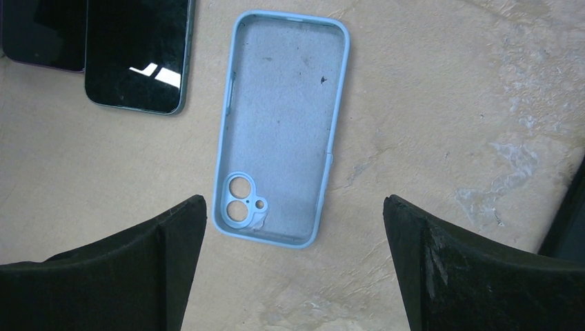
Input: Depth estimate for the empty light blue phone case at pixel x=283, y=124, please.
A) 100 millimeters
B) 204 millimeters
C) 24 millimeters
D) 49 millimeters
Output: B)
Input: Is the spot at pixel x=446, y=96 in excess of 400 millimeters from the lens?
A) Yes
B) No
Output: B)
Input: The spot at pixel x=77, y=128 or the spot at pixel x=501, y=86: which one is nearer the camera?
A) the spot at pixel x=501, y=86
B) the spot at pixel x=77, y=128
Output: A)
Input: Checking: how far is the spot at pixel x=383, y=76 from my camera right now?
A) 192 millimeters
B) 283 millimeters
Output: A)
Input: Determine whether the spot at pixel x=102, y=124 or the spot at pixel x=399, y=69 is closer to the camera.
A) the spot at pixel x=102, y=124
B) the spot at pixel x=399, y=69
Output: B)
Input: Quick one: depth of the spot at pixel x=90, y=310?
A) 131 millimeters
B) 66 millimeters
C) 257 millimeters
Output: B)
